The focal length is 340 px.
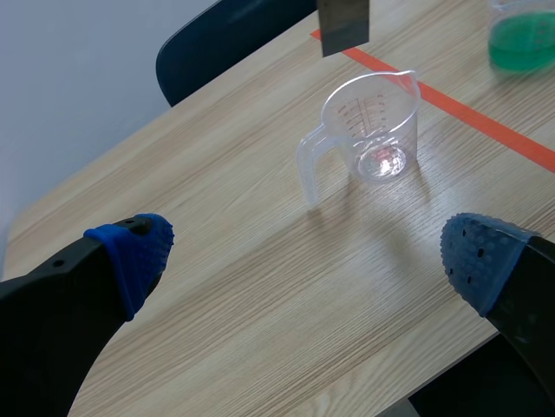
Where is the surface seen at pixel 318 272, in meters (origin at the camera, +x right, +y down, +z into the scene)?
(0.038, 0.057, 0.340)

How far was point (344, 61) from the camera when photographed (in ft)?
1.718

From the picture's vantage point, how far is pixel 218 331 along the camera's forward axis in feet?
1.134

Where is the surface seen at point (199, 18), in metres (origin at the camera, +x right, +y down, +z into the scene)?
(-0.156, -0.379, 0.651)

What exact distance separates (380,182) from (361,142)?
0.275 ft

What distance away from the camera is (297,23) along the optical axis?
64.6 cm

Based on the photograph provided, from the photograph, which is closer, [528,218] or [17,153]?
[528,218]

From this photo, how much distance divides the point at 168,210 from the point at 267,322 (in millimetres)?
234

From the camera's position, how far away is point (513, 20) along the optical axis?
34.8cm

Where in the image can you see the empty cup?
[373, 130]

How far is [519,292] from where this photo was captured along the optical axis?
0.250 feet

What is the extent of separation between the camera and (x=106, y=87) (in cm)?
84.5

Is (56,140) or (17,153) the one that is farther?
(56,140)

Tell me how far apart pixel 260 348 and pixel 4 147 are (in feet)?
2.073

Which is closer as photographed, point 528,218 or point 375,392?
point 375,392

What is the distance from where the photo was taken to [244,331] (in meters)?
0.335

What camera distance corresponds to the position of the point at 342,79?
499mm
